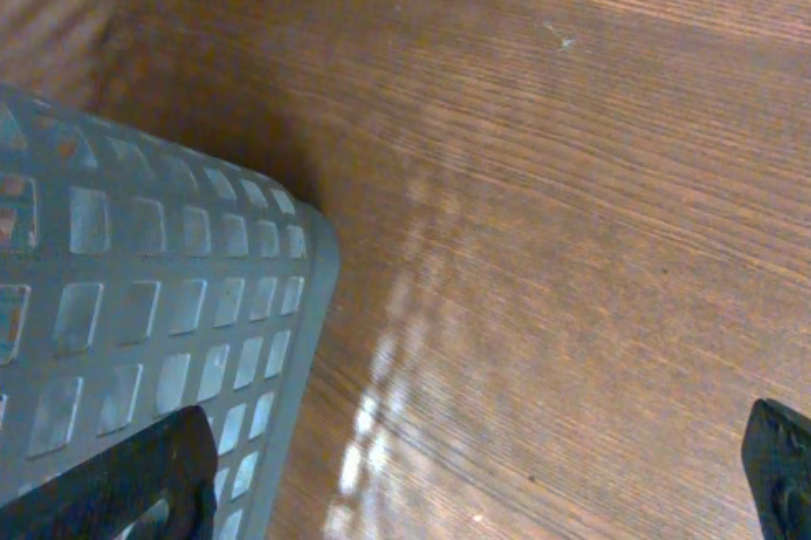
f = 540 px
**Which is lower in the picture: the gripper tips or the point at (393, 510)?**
the point at (393, 510)

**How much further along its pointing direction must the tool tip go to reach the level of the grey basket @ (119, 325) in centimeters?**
around 9.1 centimetres

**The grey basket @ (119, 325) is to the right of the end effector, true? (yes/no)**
no

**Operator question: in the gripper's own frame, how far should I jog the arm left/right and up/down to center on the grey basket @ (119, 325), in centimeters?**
left by 13.3 centimetres, then down by 4.1 centimetres

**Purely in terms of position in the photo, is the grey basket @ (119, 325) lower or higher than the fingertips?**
higher

